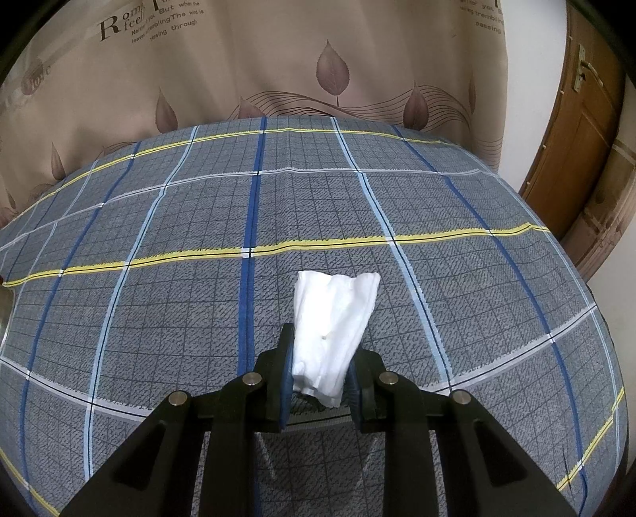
- Is the white folded tissue small enough across to fit a 0.01 m opening?
= no
- distance the white folded tissue at (334, 318) and the plaid bedsheet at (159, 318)
I need it in m. Leave out the unit.
= 0.106
- how far away is the white folded tissue from the camera in this shot
I need it in m. Leave out the unit.
= 0.109
